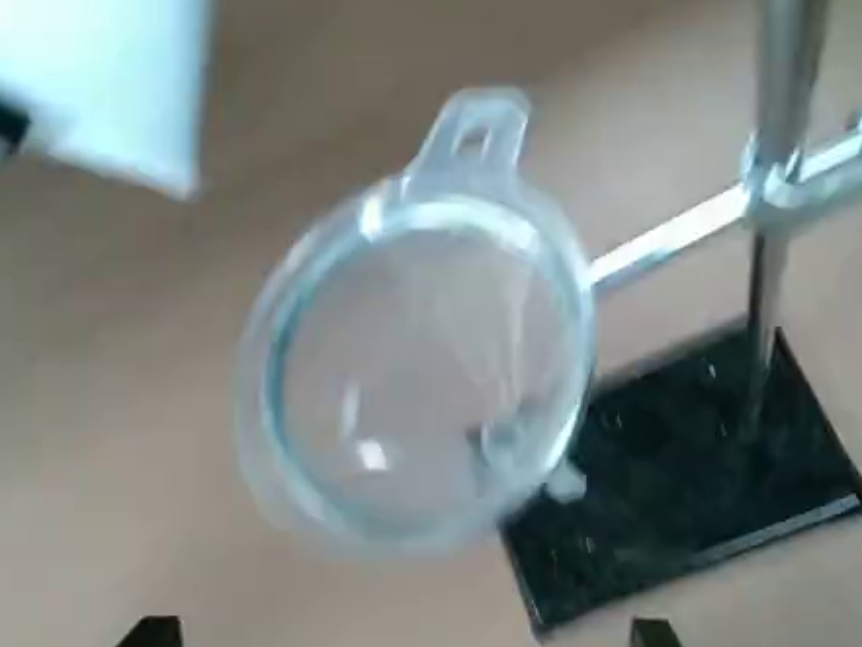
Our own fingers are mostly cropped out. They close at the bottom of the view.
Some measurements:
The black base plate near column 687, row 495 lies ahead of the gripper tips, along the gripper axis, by twenty-nine centimetres.
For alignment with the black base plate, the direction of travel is right.
